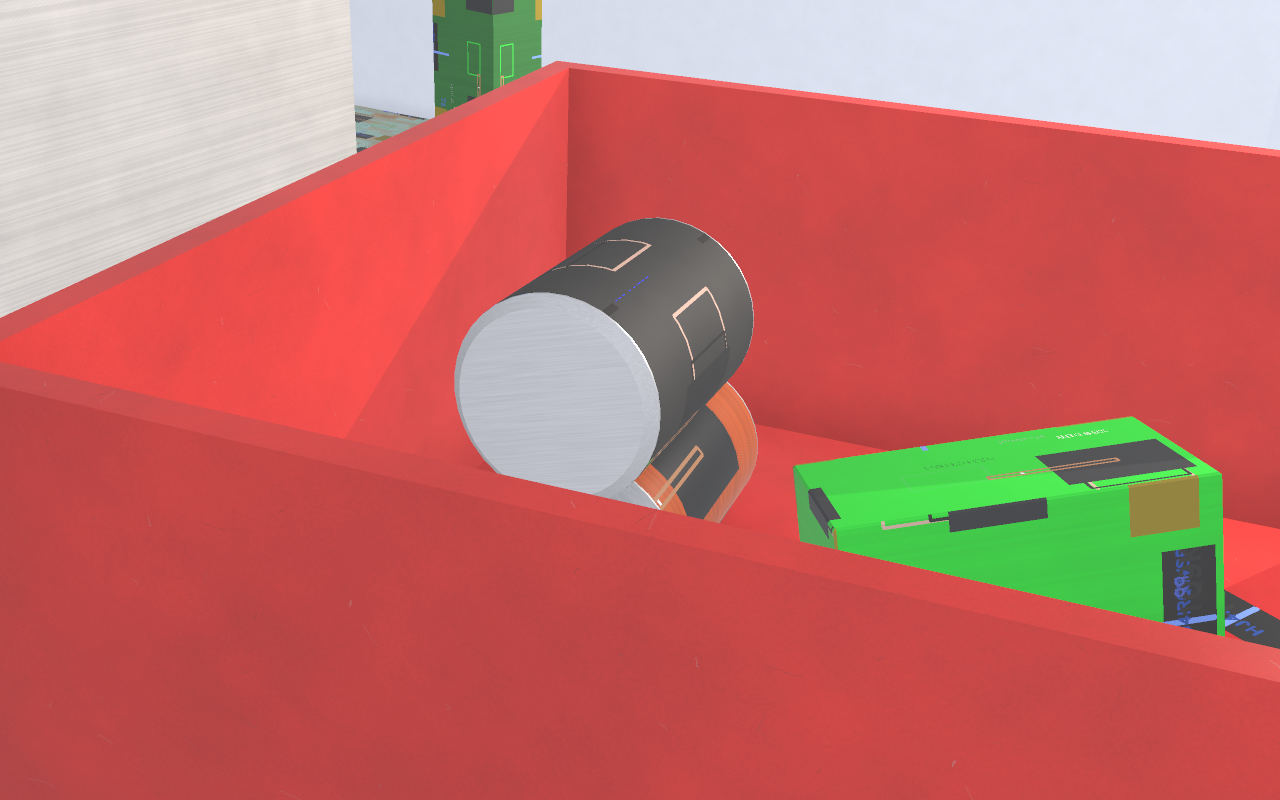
In camera coordinates, the surface at 606,674 has a depth of 32 centimetres.
In camera coordinates, the can @ 604,357 has a depth of 46 centimetres.
In camera coordinates, the surface at 423,311 has a depth of 59 centimetres.
In camera coordinates, the surface at 1271,247 has a depth of 60 centimetres.
In camera coordinates, the surface at 867,433 has a depth of 70 centimetres.
In camera coordinates, the surface at 234,709 has a depth of 37 centimetres.
